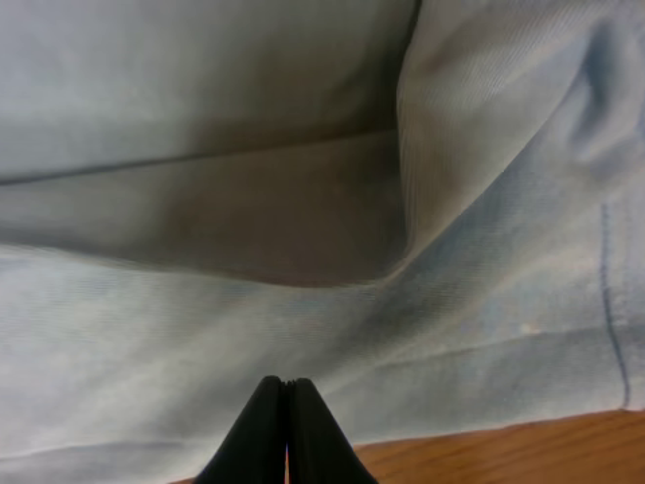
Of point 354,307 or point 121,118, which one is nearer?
point 121,118

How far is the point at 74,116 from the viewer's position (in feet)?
0.372

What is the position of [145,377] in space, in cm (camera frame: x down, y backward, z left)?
(5.0, -15.6, 6.6)

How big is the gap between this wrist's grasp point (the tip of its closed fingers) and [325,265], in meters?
0.051

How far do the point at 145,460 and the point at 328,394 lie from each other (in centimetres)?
8.1

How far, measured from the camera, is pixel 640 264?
14.6 cm

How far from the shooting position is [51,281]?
0.134 m

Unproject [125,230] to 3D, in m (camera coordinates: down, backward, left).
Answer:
(-0.003, -0.129, 0.060)

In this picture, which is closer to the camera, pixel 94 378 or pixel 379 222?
pixel 379 222

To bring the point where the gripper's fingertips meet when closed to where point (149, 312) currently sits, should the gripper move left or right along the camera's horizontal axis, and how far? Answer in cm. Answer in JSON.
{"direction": "left", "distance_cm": 5.1}

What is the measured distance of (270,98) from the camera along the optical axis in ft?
0.392

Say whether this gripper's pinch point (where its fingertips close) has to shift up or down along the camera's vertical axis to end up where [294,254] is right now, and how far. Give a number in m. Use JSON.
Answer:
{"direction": "up", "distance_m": 0.030}

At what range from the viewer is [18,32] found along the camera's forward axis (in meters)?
0.104

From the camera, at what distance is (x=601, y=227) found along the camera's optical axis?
137 millimetres

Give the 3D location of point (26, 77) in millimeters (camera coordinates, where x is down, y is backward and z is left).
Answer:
(-44, -108, 79)

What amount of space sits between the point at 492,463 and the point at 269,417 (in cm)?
16.5

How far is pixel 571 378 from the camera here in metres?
0.162

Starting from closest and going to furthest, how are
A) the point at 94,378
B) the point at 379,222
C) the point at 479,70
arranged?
the point at 479,70 → the point at 379,222 → the point at 94,378

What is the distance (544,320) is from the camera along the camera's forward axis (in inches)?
6.05

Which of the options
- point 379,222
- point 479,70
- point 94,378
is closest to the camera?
point 479,70

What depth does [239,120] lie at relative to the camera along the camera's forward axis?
0.121 meters

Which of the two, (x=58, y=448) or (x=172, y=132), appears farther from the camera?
(x=58, y=448)

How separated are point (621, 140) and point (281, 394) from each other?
115 millimetres

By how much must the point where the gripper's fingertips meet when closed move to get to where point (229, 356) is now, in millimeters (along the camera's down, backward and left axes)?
(7, -60, 25)

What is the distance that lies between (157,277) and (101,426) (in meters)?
0.075

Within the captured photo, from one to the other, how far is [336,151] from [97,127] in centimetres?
6.8

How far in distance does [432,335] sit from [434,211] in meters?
0.050
